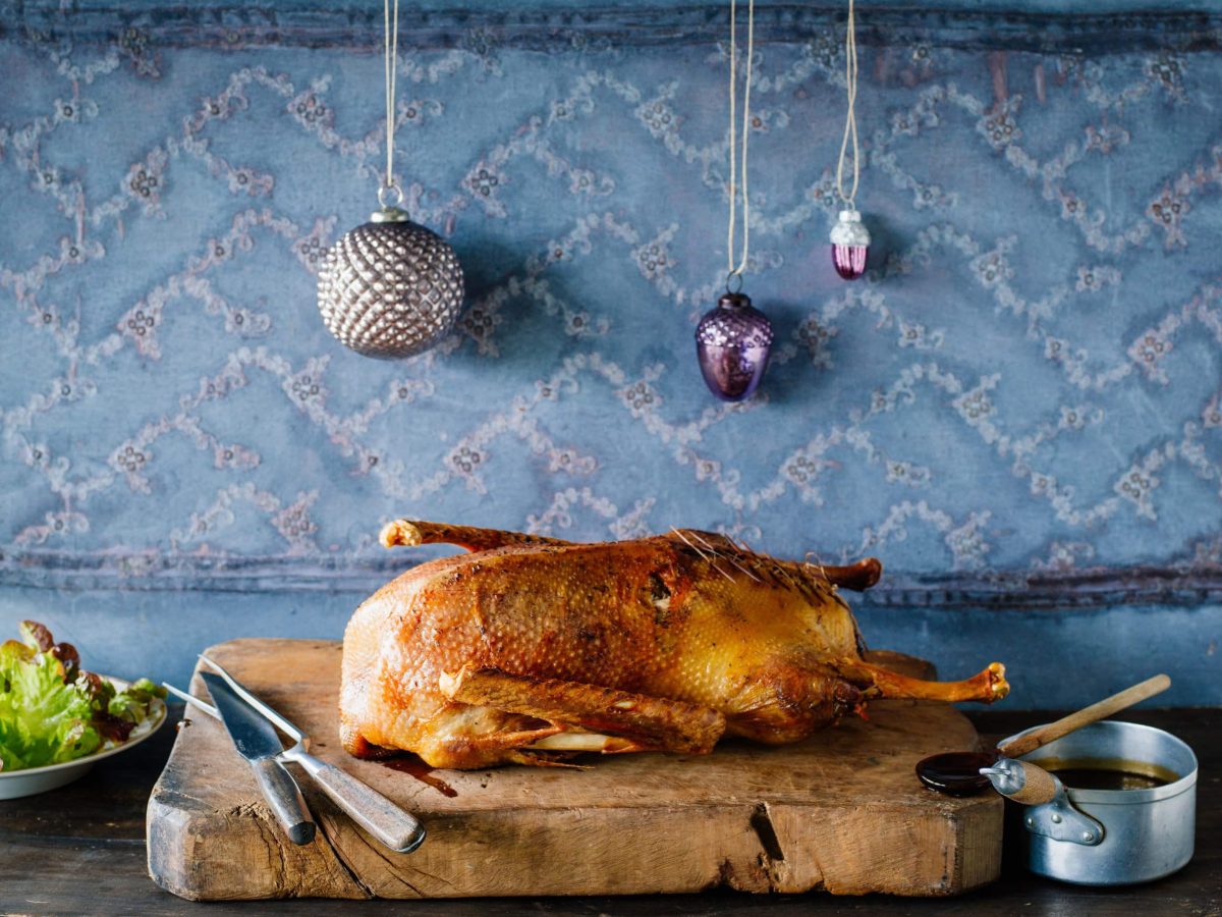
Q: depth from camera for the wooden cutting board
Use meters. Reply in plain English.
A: Looking through the camera, the wooden cutting board is about 1.09 m away.
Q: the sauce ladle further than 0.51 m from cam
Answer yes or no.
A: Yes.
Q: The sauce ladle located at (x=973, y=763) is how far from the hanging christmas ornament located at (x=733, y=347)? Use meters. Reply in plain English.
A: The distance of the hanging christmas ornament located at (x=733, y=347) from the sauce ladle located at (x=973, y=763) is about 0.35 m.
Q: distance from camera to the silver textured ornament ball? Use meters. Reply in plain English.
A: Measured from the camera, the silver textured ornament ball is 1.29 m away.
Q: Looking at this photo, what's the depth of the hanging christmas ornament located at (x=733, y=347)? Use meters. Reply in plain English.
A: From the lens, the hanging christmas ornament located at (x=733, y=347) is about 1.33 m away.
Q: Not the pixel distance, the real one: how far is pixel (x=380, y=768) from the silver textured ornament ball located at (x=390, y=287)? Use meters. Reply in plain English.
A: distance from pixel (x=380, y=768) to the silver textured ornament ball located at (x=390, y=287) is roughly 0.34 m
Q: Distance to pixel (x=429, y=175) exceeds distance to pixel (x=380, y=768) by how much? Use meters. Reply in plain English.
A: The range offset of pixel (x=429, y=175) beyond pixel (x=380, y=768) is 0.24 m.
